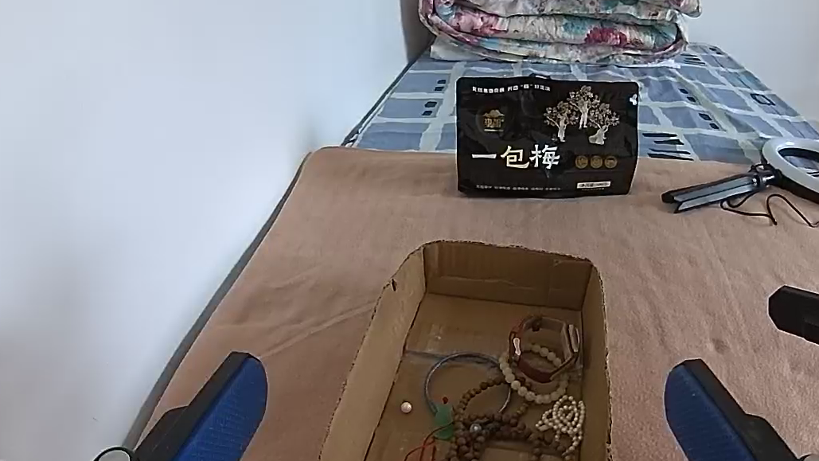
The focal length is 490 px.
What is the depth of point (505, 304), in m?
0.46
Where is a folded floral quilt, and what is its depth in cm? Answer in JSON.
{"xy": [555, 2], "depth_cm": 115.9}
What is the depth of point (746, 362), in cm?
38.4
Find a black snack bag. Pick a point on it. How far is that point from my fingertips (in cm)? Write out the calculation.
Where the fingertips would meet: at (460, 349), depth: about 13.1 cm
Black snack bag: at (549, 138), depth: about 60.5 cm
Ahead = object depth - fingertip depth = 60.5 - 13.1 = 47.4 cm
Right of the fingertips: about 11.1 cm
Down from the fingertips: about -13.9 cm
Distance = sqrt(ahead^2 + right^2 + down^2) = sqrt(47.4^2 + 11.1^2 + (-13.9)^2) = 50.6 cm
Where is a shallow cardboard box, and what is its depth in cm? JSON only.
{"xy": [380, 357], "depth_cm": 37.5}
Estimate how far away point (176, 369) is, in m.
0.42
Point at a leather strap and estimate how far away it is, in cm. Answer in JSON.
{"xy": [547, 345], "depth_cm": 41.6}
